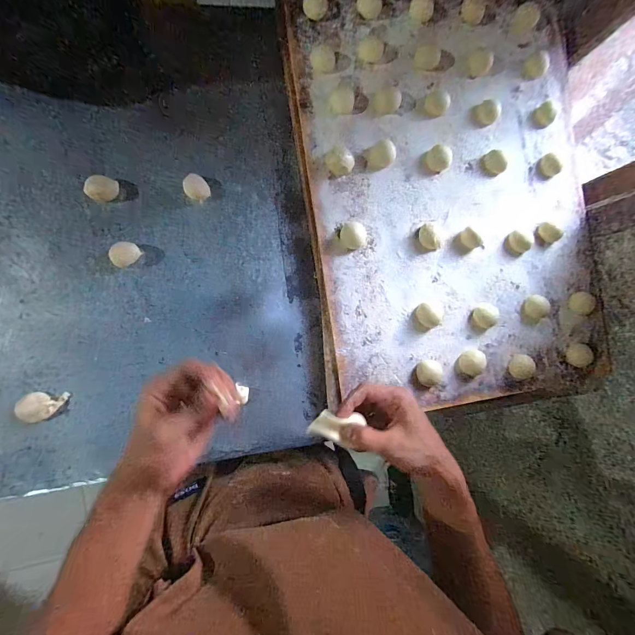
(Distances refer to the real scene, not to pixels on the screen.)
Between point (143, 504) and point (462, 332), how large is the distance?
0.434 m

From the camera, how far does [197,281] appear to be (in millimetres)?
451

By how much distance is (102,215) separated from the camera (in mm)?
431

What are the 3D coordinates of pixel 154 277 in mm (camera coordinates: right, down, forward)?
(-216, -53, 439)

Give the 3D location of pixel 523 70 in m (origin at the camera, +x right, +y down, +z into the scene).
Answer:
(0.327, -0.391, 0.524)

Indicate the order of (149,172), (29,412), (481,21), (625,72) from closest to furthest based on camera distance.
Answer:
1. (29,412)
2. (149,172)
3. (481,21)
4. (625,72)

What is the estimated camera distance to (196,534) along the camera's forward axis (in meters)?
0.374

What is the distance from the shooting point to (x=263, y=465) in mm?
475

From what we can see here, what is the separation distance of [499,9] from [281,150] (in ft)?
1.342

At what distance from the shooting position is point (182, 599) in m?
0.289

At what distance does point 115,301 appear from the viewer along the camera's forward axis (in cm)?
42.4

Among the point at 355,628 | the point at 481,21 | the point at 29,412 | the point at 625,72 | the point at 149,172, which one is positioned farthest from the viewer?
the point at 625,72

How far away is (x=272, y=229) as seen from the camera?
1.540ft

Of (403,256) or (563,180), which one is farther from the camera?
(563,180)

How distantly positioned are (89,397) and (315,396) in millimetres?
288

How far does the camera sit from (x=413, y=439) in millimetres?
338

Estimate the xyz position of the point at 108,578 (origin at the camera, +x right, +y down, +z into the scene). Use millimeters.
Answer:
(-171, 214, 271)

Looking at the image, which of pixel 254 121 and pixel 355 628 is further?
pixel 254 121

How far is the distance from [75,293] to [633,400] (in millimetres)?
804

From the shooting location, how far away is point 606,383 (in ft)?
1.732

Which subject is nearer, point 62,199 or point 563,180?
point 62,199

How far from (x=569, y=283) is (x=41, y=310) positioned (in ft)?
2.459

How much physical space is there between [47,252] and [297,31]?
44.8 centimetres
